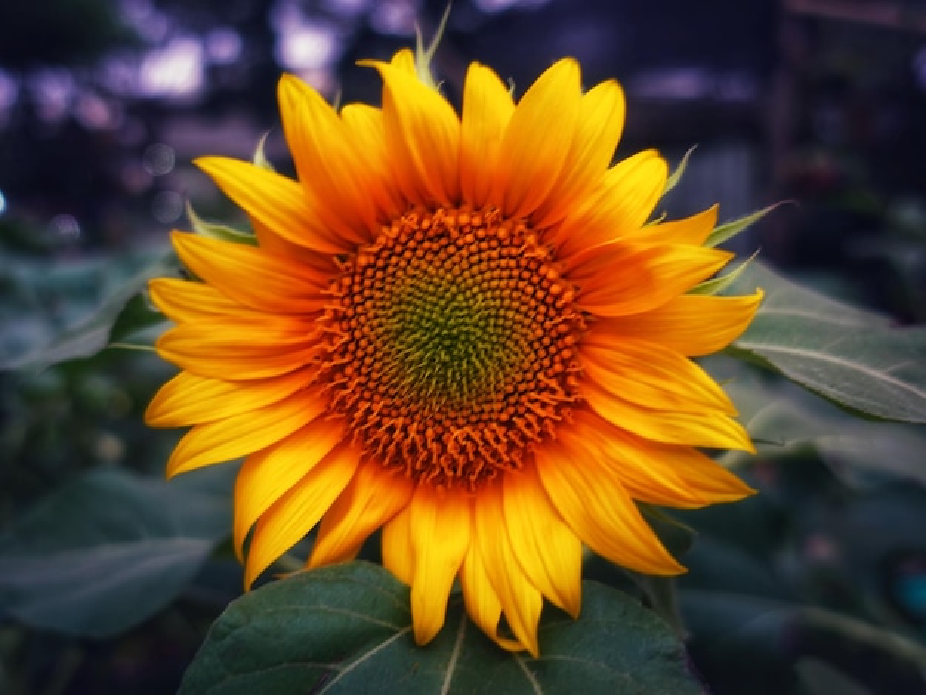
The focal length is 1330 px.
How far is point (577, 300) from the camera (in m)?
0.35
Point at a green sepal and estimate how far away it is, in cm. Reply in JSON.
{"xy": [735, 226], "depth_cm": 33.2}
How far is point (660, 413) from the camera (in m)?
0.33
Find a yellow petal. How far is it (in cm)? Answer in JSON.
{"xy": [653, 465], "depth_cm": 32.3}
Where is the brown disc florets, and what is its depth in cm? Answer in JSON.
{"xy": [451, 345], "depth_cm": 36.6}
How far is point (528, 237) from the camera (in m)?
0.35
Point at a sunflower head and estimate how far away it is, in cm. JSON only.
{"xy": [453, 343], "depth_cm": 36.6}
